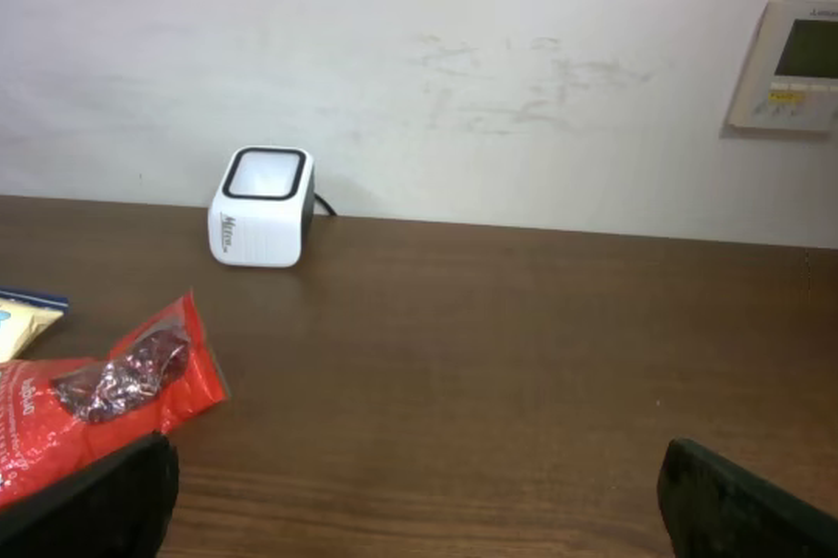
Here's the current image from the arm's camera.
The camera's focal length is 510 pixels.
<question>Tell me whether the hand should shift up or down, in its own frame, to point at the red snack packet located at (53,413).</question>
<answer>down</answer>
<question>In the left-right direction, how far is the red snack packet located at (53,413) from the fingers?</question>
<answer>19.9 centimetres to the left</answer>
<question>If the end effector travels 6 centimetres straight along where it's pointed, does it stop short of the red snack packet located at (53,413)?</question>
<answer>yep</answer>
